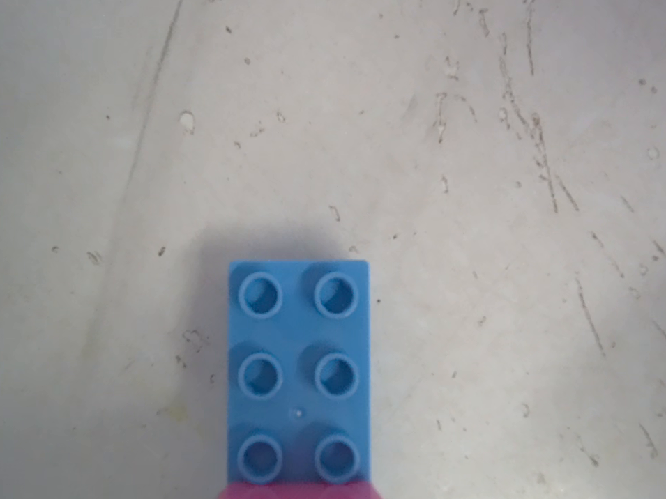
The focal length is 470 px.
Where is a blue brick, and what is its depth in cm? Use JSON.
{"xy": [298, 323], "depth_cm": 10.1}
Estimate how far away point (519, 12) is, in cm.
12.6
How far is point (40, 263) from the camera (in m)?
0.123
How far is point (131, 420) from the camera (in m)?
0.121
